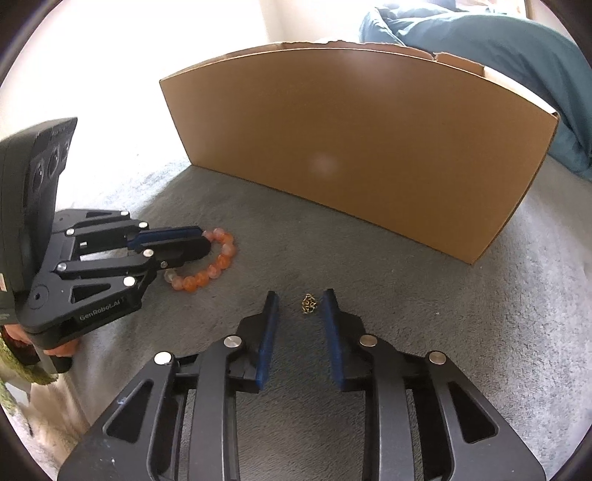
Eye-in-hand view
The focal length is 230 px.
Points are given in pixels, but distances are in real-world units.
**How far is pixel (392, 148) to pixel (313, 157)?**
5.1 centimeters.

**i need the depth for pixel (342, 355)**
7.3 centimeters.

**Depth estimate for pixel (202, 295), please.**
13.0 centimeters.

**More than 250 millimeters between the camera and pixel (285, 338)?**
No.

